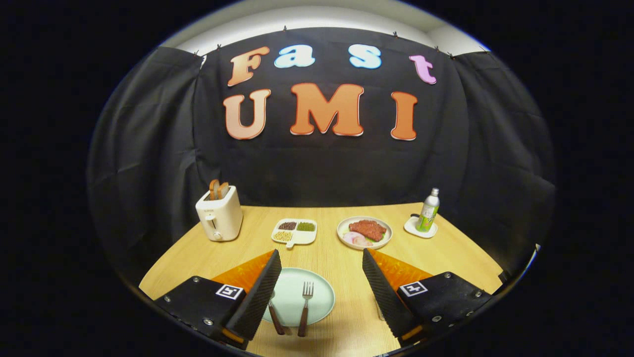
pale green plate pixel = (x=317, y=292)
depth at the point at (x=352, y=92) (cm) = 63.9
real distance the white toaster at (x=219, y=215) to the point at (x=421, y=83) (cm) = 117.2
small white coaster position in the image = (x=412, y=226)
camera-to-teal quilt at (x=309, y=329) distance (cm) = no teal quilt visible
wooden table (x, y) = (x=446, y=253)
